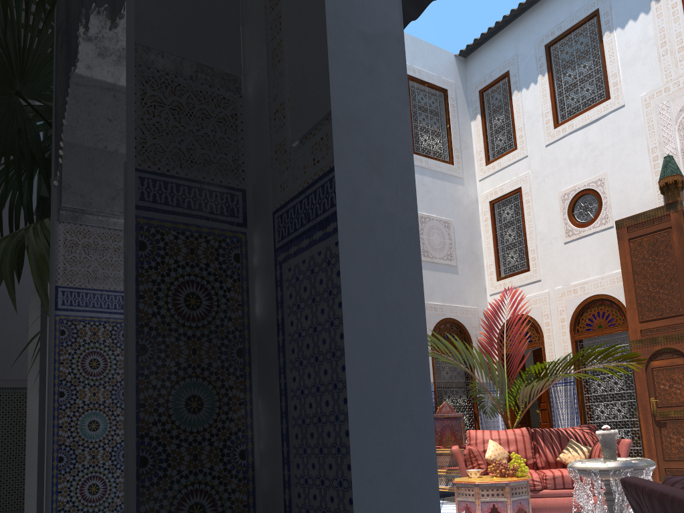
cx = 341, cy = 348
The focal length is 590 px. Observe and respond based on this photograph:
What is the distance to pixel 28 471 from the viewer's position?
3954mm

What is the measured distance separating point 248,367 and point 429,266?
5.30 metres

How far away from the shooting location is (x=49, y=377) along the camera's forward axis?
83.2 inches

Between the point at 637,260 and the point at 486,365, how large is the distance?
5.42 ft

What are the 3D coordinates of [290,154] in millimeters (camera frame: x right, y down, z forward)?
(-108, -412, 1240)

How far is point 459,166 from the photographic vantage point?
6.95m

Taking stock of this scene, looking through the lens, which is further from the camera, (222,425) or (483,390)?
(483,390)

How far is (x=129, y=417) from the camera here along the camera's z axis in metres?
1.16

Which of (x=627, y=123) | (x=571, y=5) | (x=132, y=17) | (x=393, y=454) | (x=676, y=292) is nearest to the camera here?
(x=393, y=454)

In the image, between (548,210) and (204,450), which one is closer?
(204,450)

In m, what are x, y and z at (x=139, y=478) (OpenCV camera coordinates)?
(-0.41, 0.26, 1.19)

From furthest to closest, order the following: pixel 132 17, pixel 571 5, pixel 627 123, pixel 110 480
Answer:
pixel 571 5, pixel 627 123, pixel 110 480, pixel 132 17

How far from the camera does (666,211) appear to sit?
5.10 metres

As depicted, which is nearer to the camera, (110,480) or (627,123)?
(110,480)

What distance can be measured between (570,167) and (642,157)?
754 millimetres

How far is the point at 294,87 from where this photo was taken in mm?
1223

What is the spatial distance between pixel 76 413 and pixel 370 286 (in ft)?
5.54

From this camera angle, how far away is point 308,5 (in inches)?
46.7

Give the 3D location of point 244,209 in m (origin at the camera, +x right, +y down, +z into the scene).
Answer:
(-0.24, -0.34, 1.42)

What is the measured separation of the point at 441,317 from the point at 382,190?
565 centimetres

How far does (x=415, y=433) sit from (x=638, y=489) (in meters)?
0.90

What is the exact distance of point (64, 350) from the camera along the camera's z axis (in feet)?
7.03

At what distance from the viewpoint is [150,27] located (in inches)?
53.2
